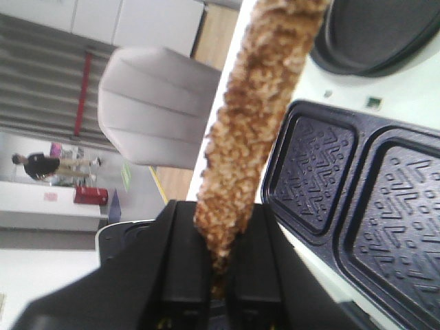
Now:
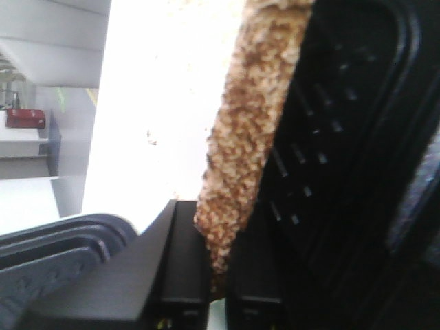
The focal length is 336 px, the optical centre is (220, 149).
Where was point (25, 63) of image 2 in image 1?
[125, 147]
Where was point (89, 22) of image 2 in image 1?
[174, 118]
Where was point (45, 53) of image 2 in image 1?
[140, 141]
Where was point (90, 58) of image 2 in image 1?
[171, 145]
